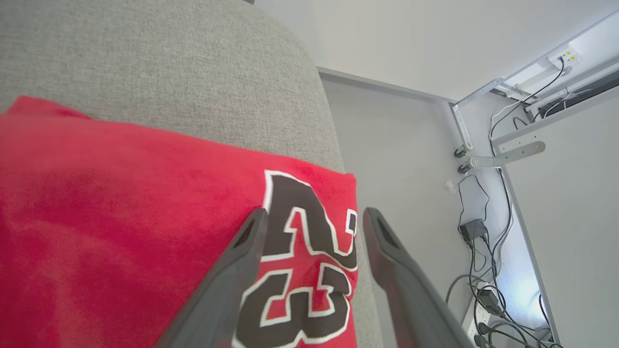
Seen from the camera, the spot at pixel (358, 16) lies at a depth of 52.9 cm.
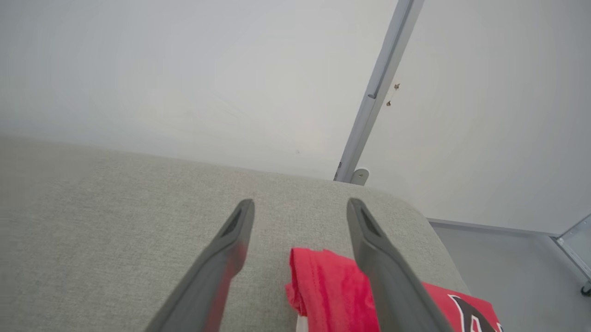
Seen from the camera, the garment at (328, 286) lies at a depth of 20.0 cm.
